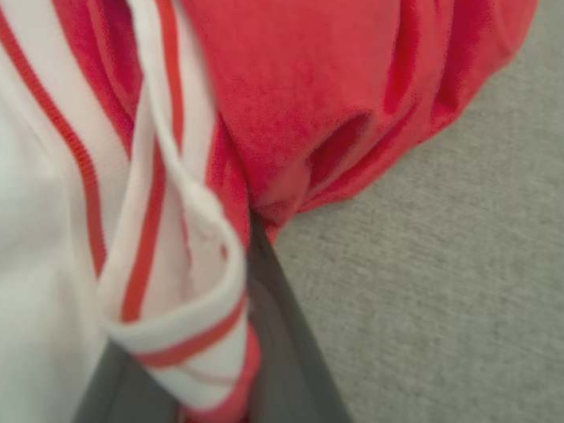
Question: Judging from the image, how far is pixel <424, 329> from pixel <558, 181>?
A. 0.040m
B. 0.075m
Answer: B. 0.075m

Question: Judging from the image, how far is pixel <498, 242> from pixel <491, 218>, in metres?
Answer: 0.007m

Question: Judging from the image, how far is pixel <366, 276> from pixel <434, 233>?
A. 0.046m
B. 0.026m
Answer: B. 0.026m

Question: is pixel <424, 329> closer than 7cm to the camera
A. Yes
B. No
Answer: B. No

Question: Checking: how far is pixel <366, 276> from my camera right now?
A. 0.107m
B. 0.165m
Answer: A. 0.107m

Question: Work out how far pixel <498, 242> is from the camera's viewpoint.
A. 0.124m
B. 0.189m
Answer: A. 0.124m

